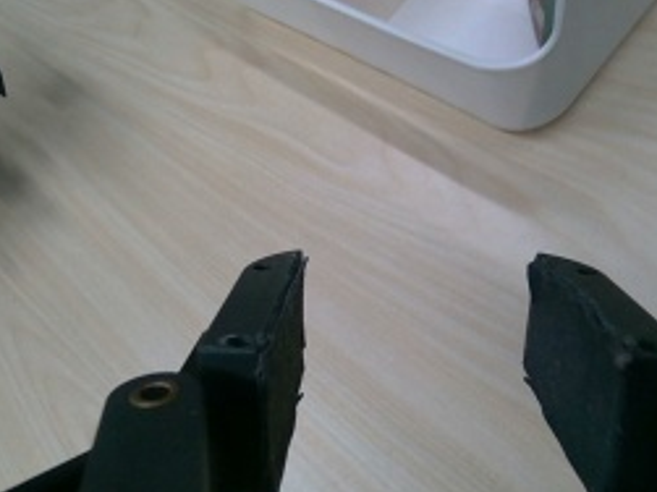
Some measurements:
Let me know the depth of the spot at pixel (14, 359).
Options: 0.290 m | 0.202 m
0.290 m

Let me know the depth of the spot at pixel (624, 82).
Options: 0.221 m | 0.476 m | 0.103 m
0.221 m

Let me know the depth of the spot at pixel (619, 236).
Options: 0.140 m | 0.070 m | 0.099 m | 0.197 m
0.197 m

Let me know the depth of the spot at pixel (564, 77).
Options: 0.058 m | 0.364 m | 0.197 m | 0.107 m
0.197 m

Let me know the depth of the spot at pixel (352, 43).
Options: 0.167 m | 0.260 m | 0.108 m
0.260 m

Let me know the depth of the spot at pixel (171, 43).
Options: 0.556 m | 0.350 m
0.350 m

